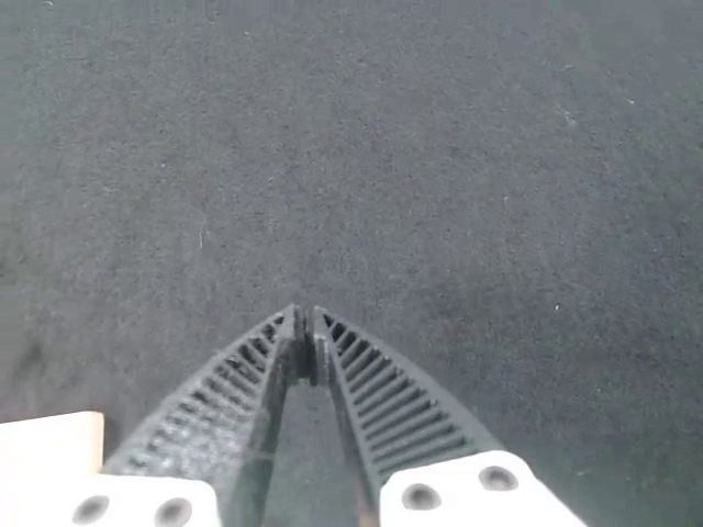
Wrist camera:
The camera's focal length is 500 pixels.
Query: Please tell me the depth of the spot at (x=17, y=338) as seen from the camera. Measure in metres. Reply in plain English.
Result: The spot at (x=17, y=338) has a depth from the camera of 0.20m.
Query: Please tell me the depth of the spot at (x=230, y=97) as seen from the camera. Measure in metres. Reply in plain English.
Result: The spot at (x=230, y=97) has a depth from the camera of 0.23m.
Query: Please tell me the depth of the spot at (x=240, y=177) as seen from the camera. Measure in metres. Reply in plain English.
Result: The spot at (x=240, y=177) has a depth from the camera of 0.21m.
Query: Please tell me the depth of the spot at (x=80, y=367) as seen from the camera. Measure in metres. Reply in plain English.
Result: The spot at (x=80, y=367) has a depth from the camera of 0.19m.
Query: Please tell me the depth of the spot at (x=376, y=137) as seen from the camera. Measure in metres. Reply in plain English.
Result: The spot at (x=376, y=137) has a depth from the camera of 0.22m.
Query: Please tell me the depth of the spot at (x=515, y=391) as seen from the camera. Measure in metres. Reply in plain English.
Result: The spot at (x=515, y=391) has a depth from the camera of 0.17m.
